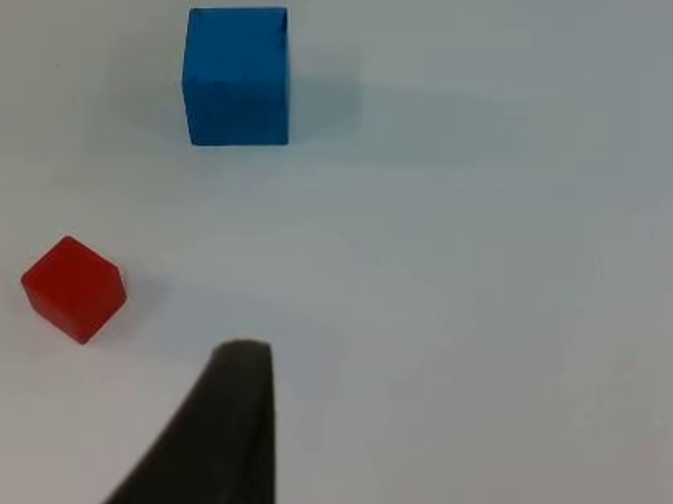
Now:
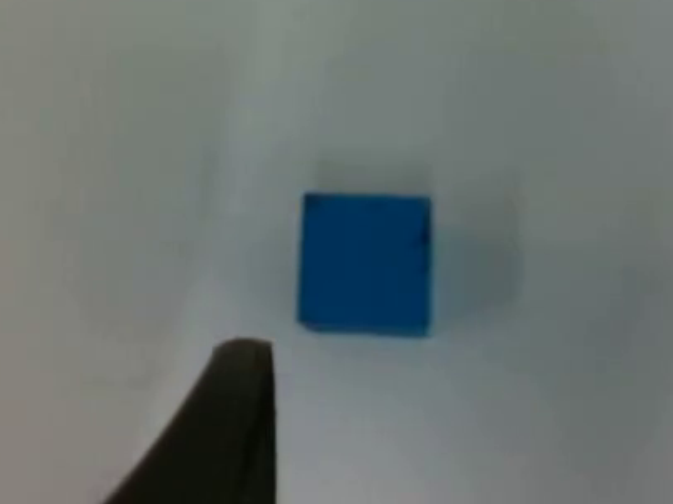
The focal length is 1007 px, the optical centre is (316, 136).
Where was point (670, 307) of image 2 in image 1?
[479, 114]
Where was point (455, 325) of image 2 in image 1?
[313, 132]
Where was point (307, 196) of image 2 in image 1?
[193, 10]
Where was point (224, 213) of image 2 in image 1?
[127, 73]
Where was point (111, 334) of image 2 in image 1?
[27, 149]
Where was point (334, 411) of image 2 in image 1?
[214, 190]
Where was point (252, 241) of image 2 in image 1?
[149, 89]
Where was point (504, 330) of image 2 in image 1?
[352, 133]
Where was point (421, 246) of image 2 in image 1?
[281, 29]
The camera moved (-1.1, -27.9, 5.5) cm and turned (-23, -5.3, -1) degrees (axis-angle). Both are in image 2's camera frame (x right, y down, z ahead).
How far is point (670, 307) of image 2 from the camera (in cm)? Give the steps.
In image 1: (479, 114)
Lens distortion: small
Without the rotation = (479, 114) rotated by (23, 5.3, 1) degrees = (603, -319)
Disparity in y = -319 - 307 = -626 px
Pixels from centre = -319 - 136 = -455 px
Depth = (focal length × move down - pixels from centre × move ahead) / disparity = (1007 × (-27.9) - (-455) × 5.5) / (-626) = (-28095.3 - (-2502.5)) / (-626) = -25592.8 / (-626) = 40.9 cm
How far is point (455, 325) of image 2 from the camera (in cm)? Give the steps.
In image 1: (313, 132)
Lens distortion: small
Without the rotation = (313, 132) rotated by (23, 5.3, 1) degrees = (415, -297)
Disparity in y = -297 - 325 = -622 px
Pixels from centre = -297 - 136 = -433 px
Depth = (focal length × move down - pixels from centre × move ahead) / disparity = (1007 × (-27.9) - (-433) × 5.5) / (-622) = (-28095.3 - (-2381.5)) / (-622) = -25713.8 / (-622) = 41.3 cm
